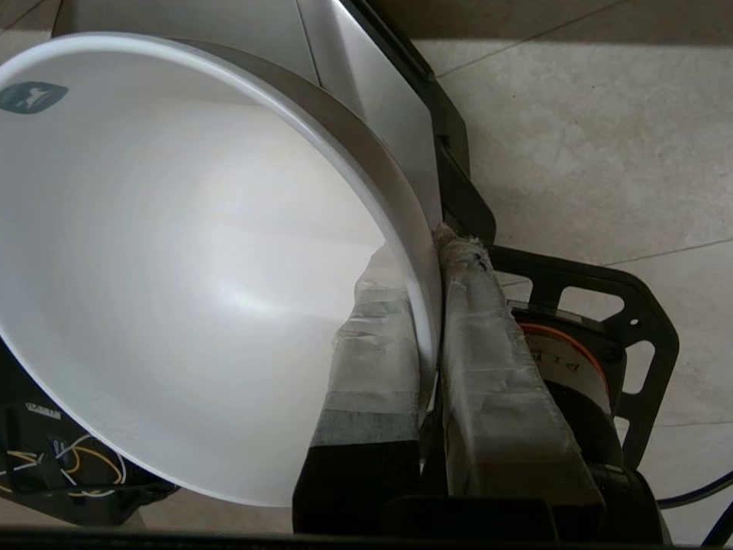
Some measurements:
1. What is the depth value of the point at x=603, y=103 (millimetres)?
The point at x=603, y=103 sits about 594 mm away.
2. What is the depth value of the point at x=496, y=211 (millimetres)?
The point at x=496, y=211 sits about 712 mm away.
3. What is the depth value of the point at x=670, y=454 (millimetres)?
The point at x=670, y=454 sits about 828 mm away.
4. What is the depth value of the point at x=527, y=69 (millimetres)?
The point at x=527, y=69 sits about 603 mm away.
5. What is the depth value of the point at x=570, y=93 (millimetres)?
The point at x=570, y=93 sits about 600 mm away.
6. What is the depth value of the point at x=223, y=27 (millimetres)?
The point at x=223, y=27 sits about 464 mm away.
